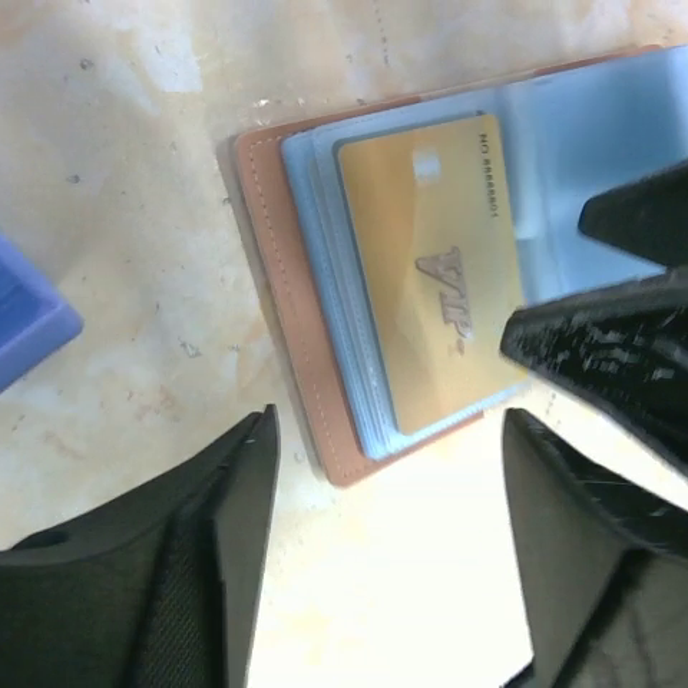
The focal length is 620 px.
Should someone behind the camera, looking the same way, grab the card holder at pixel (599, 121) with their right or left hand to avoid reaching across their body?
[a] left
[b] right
b
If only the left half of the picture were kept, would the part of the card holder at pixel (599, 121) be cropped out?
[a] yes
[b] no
a
